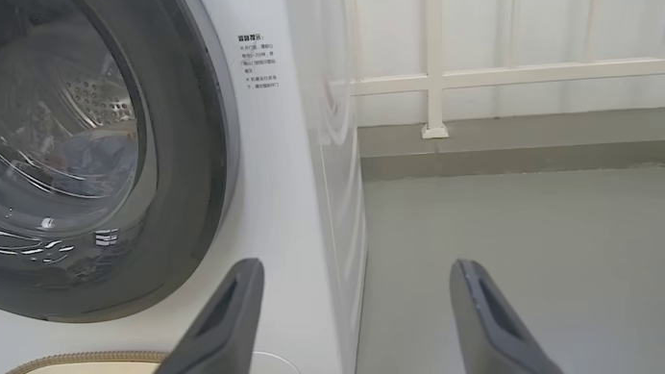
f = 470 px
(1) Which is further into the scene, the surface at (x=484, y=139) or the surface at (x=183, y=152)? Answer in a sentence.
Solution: The surface at (x=484, y=139) is the farther one.
